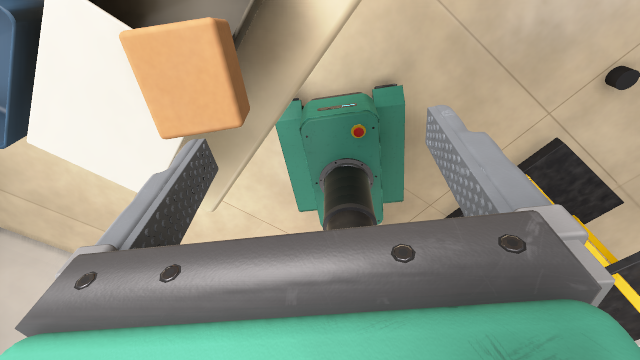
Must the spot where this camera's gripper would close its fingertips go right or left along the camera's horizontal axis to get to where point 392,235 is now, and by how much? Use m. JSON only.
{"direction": "right", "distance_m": 0.018}

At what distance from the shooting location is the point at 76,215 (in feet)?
5.070

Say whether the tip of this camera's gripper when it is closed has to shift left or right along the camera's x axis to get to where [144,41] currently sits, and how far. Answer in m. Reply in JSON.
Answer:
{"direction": "left", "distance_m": 0.104}

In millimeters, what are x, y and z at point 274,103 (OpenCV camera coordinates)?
(-48, -81, 309)

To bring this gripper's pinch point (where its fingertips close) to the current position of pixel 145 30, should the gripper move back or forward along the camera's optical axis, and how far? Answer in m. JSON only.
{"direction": "forward", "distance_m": 0.024}

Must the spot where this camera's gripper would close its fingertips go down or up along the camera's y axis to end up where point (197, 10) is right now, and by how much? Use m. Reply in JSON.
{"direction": "up", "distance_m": 0.128}

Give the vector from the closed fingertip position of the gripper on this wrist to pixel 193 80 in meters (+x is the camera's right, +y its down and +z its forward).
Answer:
(-0.079, -0.044, 0.039)

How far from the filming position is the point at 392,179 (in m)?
1.197

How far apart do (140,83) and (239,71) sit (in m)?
0.069

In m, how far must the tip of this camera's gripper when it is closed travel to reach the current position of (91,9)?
0.198

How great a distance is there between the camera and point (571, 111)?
3.748ft

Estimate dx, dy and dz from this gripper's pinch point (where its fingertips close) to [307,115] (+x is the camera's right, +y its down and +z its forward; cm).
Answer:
(-3.8, -19.0, 80.5)

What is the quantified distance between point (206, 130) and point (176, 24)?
6.6 centimetres

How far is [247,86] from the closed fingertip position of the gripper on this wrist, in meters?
0.180

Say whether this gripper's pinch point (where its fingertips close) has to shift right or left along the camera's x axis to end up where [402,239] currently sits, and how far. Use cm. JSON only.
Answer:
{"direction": "right", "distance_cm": 2.0}

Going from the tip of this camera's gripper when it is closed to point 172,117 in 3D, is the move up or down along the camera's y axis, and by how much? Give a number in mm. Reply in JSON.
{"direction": "up", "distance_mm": 22}

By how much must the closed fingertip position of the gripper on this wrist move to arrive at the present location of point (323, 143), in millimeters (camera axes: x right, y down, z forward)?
(14, -101, 828)

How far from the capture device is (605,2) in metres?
0.925

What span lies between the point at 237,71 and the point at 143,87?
0.064m

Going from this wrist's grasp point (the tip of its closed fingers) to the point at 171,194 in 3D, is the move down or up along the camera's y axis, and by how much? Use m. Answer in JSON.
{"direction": "down", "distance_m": 0.026}
